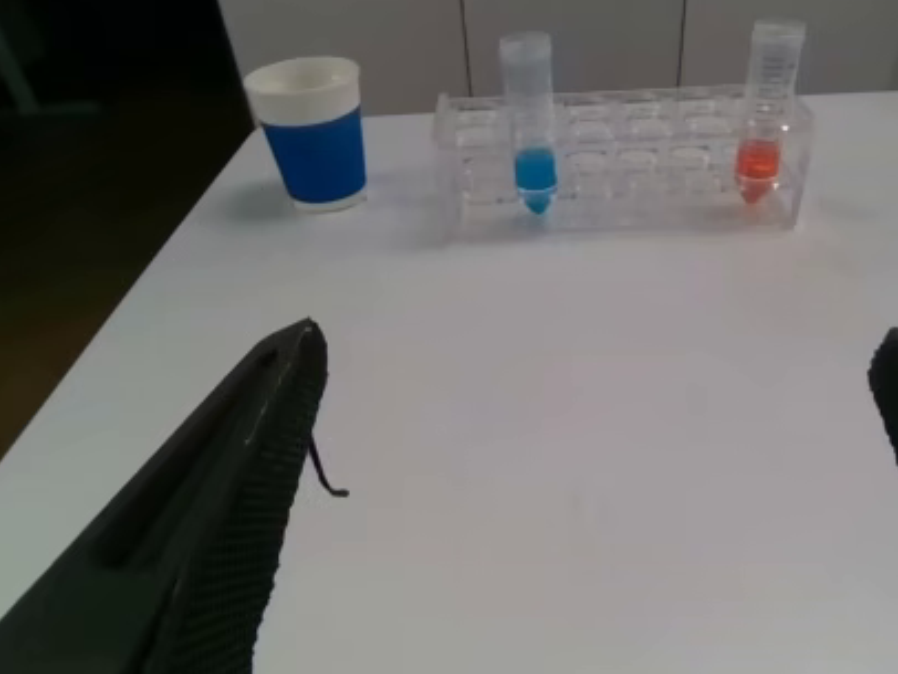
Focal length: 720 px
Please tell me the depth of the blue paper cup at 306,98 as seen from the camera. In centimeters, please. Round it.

That's 46 centimeters.

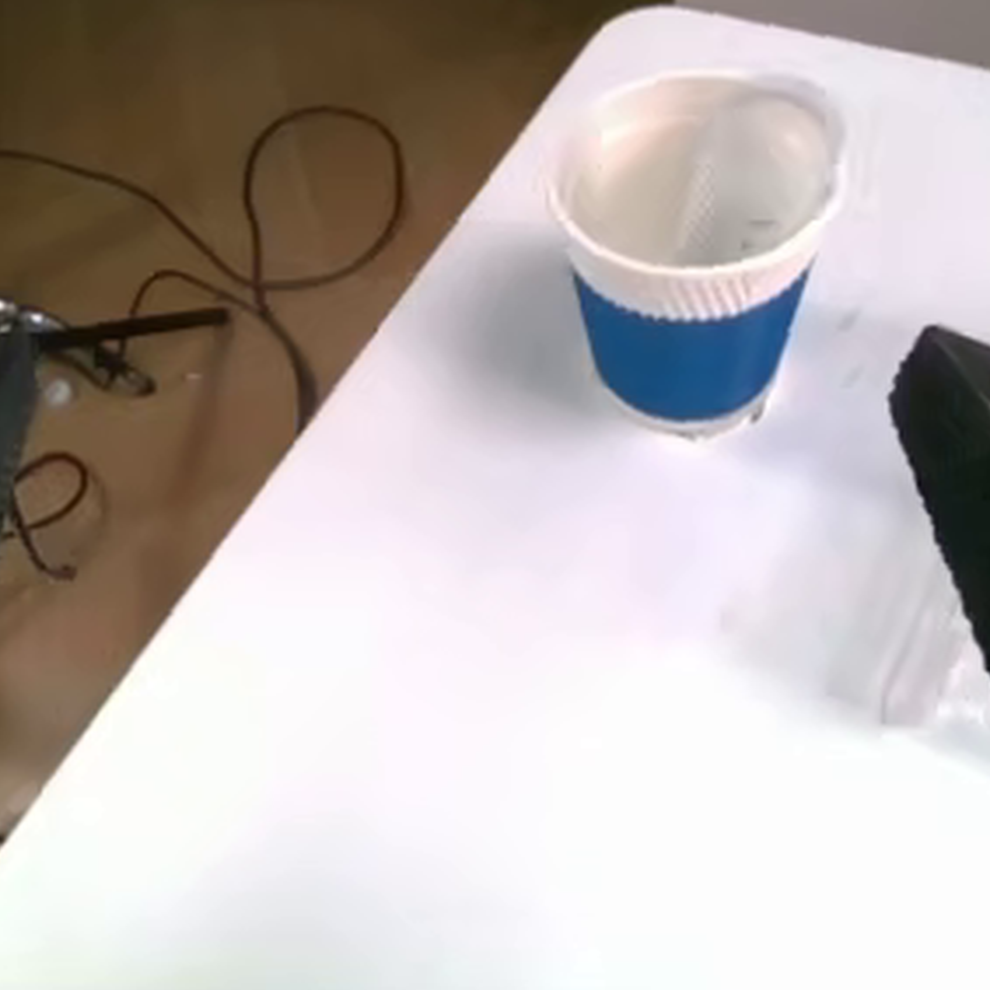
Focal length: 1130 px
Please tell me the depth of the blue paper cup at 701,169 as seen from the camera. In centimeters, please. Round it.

That's 32 centimeters.

